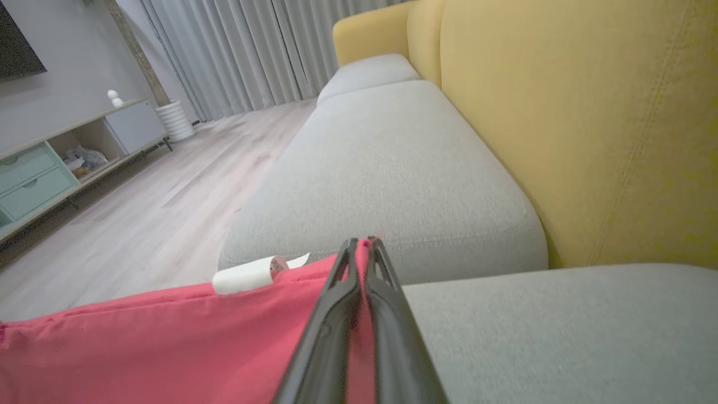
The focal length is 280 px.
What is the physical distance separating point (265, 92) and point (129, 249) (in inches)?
102.90

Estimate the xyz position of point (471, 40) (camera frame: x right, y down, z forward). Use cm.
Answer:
(29.9, -49.1, 72.4)

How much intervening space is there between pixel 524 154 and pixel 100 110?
3173 millimetres

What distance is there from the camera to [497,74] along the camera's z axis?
0.570 metres

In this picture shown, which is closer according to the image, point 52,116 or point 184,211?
point 184,211

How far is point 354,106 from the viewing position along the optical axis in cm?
96.5

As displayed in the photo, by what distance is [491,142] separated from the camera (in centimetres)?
63.6

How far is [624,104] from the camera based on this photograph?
27.6 cm

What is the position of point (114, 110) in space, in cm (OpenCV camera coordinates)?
(-187.7, -87.8, 204.6)

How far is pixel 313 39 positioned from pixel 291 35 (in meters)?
0.235

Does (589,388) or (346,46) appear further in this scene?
(346,46)

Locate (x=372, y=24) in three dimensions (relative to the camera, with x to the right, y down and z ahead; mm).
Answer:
(100, -1562, 2124)

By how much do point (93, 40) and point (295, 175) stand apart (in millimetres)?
3068

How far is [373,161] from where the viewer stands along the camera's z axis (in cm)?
56.8

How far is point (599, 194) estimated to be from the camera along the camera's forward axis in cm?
33.4

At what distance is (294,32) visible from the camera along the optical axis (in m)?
2.889

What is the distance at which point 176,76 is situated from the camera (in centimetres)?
316.4

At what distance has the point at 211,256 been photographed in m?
1.067

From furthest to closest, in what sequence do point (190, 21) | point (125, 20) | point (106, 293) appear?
point (190, 21) → point (125, 20) → point (106, 293)

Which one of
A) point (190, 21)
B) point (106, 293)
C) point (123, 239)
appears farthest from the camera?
point (190, 21)

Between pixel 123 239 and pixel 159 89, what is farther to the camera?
pixel 159 89

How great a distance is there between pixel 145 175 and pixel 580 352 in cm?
273.6

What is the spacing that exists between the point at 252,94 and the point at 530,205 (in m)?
3.569
